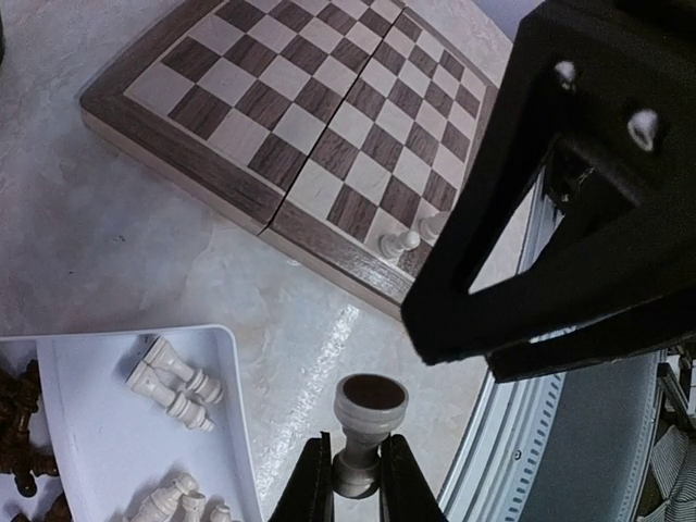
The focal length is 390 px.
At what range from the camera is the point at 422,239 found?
27.7 cm

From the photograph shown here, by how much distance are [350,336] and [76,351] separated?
177mm

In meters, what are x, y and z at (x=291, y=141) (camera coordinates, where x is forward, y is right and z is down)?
(0.238, -0.037, -0.077)

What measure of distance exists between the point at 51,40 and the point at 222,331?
24.4 centimetres

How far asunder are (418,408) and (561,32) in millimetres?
272

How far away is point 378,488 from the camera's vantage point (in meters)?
0.068

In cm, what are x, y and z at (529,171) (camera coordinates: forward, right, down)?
(7.1, 3.6, -1.8)

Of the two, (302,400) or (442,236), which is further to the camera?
(302,400)

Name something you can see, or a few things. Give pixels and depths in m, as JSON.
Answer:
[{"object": "white tray", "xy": [98, 435], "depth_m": 0.168}, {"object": "cream rook", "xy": [369, 418], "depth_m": 0.077}, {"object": "board", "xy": [315, 98], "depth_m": 0.254}]

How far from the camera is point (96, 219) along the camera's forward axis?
192mm

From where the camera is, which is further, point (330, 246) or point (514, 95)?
point (330, 246)

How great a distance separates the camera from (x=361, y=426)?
0.078m

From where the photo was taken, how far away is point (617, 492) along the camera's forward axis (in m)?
0.434

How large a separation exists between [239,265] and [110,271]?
0.081m

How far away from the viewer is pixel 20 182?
0.169 m

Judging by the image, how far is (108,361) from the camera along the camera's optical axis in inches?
7.13

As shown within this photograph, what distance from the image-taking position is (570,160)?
44.8cm

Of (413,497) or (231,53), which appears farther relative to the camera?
(231,53)
